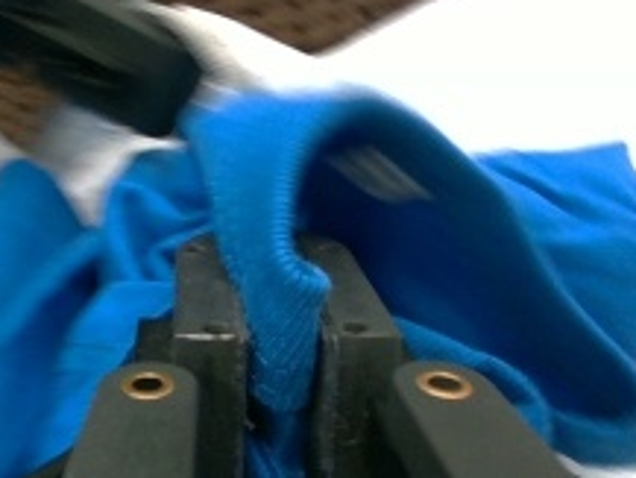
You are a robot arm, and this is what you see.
Prompt: How far back from the lens is the blue garment at (285, 288)?
Response: 0.08 m

Prompt: 0.08 m: is point (572, 165) farther than that from the camera? Return a boolean.
Response: true

Prompt: Tell me the distance between the camera and point (584, 189).
Response: 0.15 m

